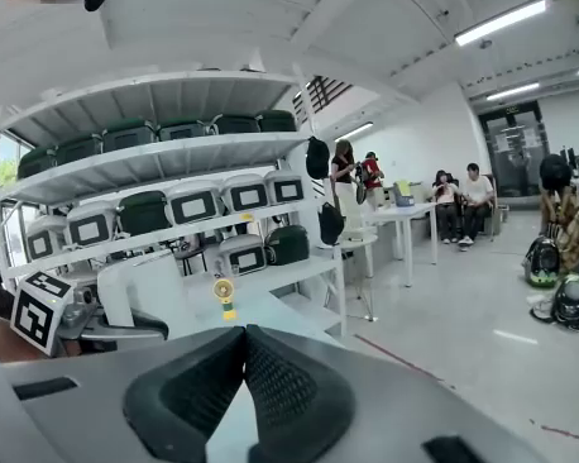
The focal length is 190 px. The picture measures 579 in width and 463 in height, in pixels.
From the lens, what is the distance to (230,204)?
108.9 cm

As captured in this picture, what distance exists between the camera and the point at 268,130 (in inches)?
45.67

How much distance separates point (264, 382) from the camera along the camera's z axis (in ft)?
0.25

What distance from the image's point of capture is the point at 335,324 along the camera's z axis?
1325mm

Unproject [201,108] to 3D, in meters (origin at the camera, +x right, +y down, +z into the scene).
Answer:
(-0.610, -0.919, 1.160)

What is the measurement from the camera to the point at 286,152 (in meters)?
1.44

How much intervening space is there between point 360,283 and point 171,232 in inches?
79.86

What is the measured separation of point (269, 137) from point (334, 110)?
3.86 m

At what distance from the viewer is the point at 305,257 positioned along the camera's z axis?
1408mm

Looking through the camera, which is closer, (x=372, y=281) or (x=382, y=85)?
(x=372, y=281)

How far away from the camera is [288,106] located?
1.58 m

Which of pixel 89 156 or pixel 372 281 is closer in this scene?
pixel 89 156

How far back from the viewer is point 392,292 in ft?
5.99

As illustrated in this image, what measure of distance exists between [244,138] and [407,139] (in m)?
4.18

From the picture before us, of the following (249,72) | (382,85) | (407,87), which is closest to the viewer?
(249,72)

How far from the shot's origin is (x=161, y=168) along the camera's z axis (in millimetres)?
996

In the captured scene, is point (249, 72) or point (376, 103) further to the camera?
point (376, 103)

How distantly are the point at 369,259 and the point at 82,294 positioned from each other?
2428 mm

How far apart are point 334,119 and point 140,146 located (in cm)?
437.4

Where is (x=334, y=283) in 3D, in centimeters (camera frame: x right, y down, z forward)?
(33.4, 38.0, 138.7)

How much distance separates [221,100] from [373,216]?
181.0 centimetres

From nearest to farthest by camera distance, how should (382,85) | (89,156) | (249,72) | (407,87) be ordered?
(89,156) → (249,72) → (382,85) → (407,87)

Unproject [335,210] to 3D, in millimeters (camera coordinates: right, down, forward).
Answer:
(281, -125, 1167)
